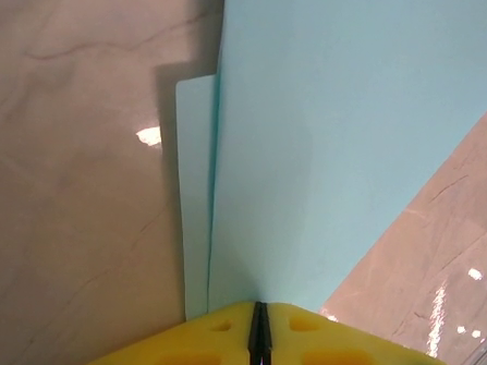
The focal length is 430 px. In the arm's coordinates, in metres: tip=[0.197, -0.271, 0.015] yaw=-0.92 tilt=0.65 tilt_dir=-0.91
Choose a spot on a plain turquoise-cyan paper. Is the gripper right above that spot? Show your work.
Plain turquoise-cyan paper: at (378, 16)
Where the gripper would land: (253, 319)
Error right in the picture ≈ 0.032 m
Error up in the picture ≈ 0.061 m
Picture right, in the arm's axes = (cos(yaw), sin(yaw)) = (cos(-0.92), sin(-0.92)) = (0.606, -0.796)
Picture up, in the arm's axes = (-sin(yaw), cos(yaw)) = (0.796, 0.606)
Move = error right * picture right + error up * picture up = 0.032 * (0.606, -0.796) + 0.061 * (0.796, 0.606) = (0.068, 0.011) m
Target = tip + move = (0.197, -0.271) + (0.068, 0.011) = (0.265, -0.260) m
Distance to move = sqrt(0.068^2 + 0.011^2) = 0.069 m
Lined up (within 0.02 m)? 0.069 >= 0.02, so no
